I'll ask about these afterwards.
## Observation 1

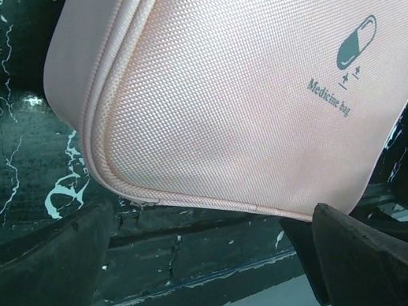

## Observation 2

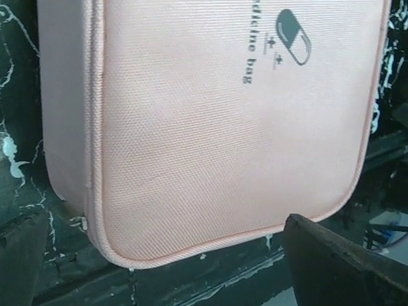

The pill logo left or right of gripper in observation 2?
Right
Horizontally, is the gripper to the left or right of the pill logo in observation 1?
Left
